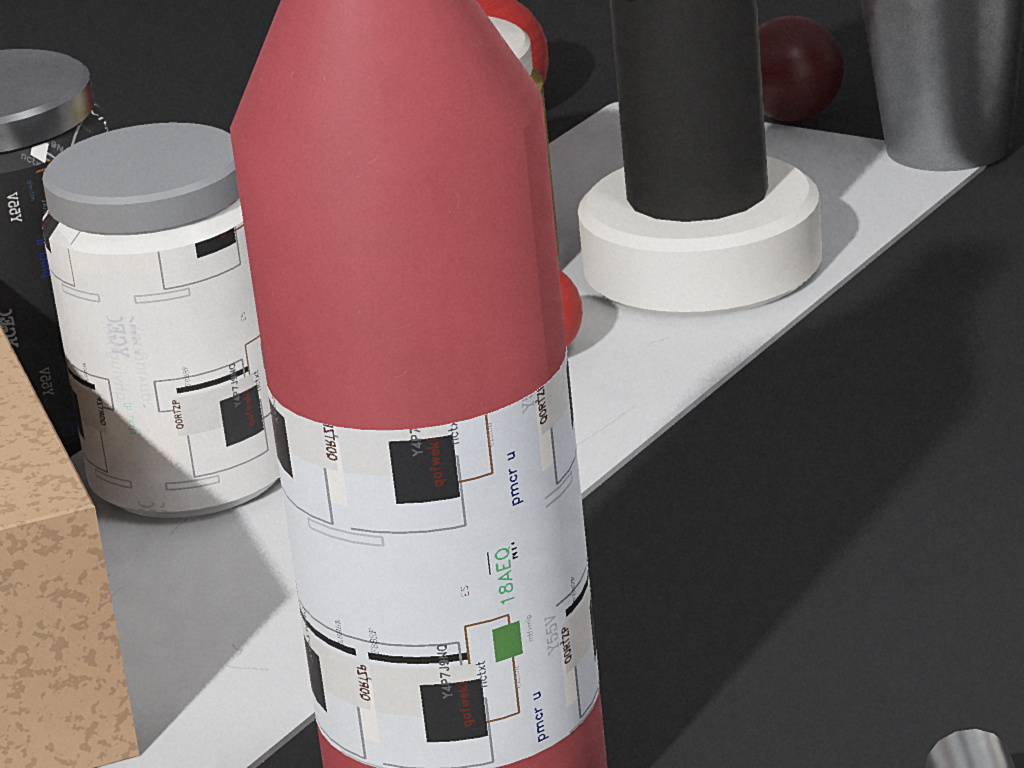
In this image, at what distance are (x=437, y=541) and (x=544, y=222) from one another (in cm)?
9.6

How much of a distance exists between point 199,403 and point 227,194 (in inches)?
3.08

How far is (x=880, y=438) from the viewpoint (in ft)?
3.734

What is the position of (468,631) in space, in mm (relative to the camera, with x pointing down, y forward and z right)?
(71, 870, -13)

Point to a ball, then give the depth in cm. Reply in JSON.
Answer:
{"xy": [798, 68], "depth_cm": 139.3}

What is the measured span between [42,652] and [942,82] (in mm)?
549

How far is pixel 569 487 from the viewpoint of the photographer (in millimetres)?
880

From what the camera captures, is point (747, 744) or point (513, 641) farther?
point (747, 744)

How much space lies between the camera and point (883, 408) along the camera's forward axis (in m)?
1.160

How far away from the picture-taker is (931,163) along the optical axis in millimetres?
1354

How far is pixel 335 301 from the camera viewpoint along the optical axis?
0.826 meters

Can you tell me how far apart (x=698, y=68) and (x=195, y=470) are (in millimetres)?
268

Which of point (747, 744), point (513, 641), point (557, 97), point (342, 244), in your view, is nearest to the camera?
point (342, 244)

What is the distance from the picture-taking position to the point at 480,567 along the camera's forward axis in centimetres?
86.2

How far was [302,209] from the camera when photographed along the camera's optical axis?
817mm

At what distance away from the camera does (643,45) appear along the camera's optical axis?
1215 millimetres

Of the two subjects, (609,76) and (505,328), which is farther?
(609,76)

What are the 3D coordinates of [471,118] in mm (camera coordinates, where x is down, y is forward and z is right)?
(-72, 813, -11)
